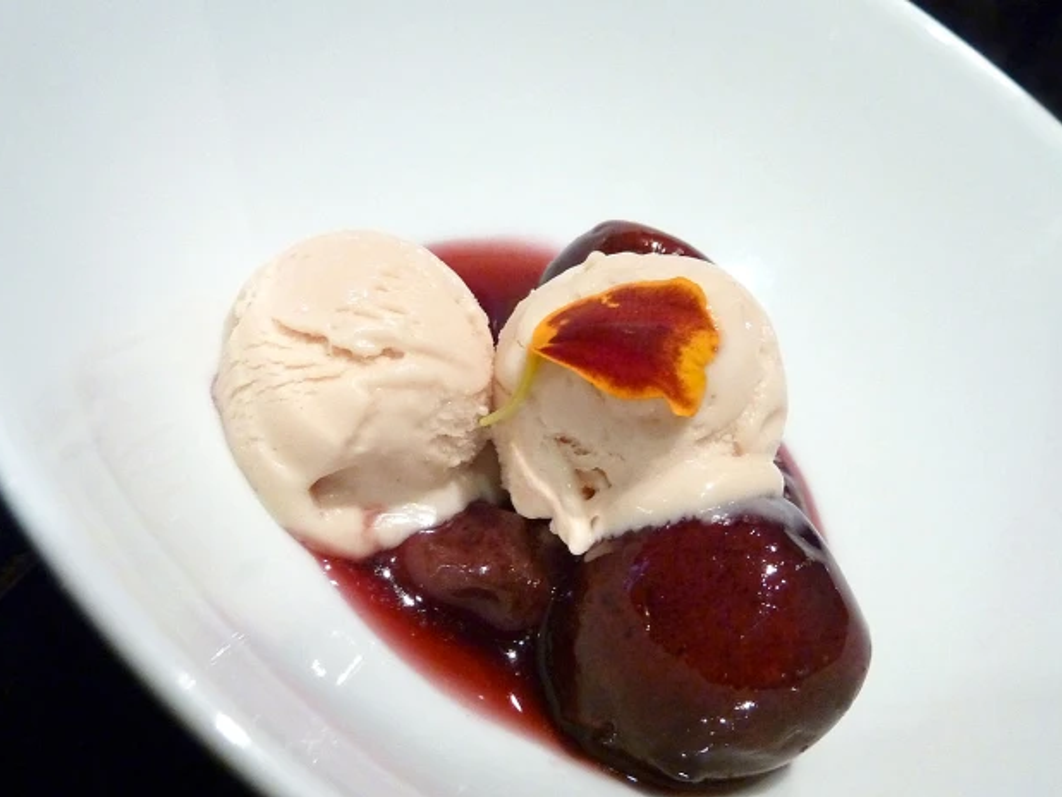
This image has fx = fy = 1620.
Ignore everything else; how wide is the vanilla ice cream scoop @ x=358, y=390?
roughly 2.5 cm

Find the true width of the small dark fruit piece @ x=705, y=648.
roughly 2.8 cm

